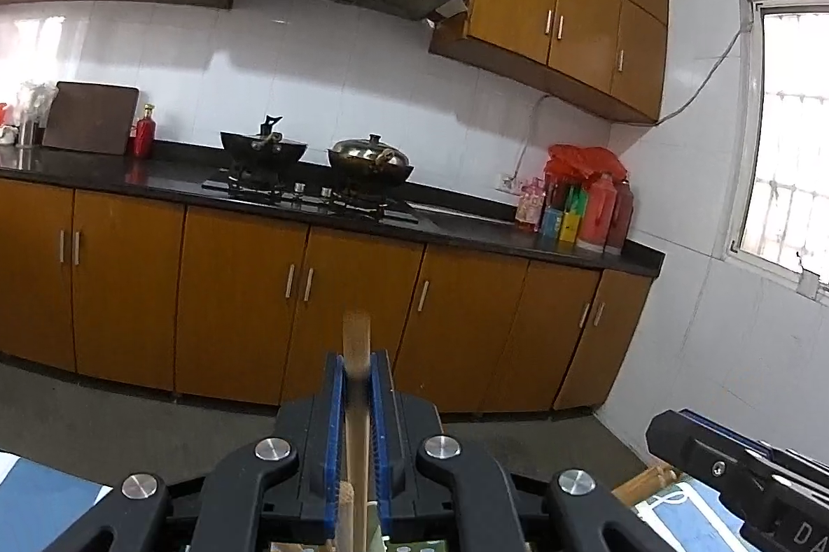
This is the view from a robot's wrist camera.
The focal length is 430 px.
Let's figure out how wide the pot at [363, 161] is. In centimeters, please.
26.0

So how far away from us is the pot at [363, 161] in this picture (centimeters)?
147.2

